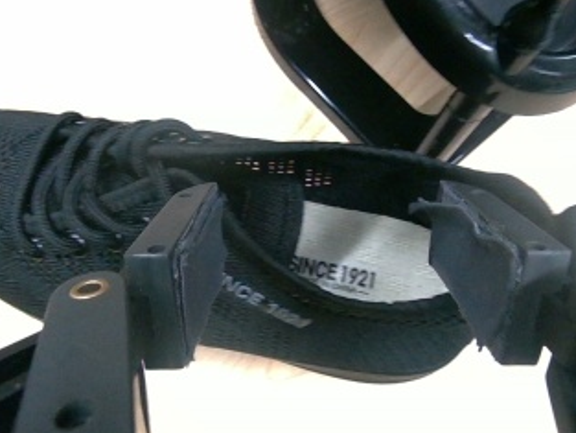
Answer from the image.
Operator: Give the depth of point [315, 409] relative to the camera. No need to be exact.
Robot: Approximately 20 centimetres.
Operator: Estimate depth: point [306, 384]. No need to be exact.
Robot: It's 20 centimetres away.
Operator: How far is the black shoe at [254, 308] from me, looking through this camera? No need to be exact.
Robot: The camera is 15 centimetres from the black shoe at [254, 308].
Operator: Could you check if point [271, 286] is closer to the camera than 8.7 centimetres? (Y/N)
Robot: N
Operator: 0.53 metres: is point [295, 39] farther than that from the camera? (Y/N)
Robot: N
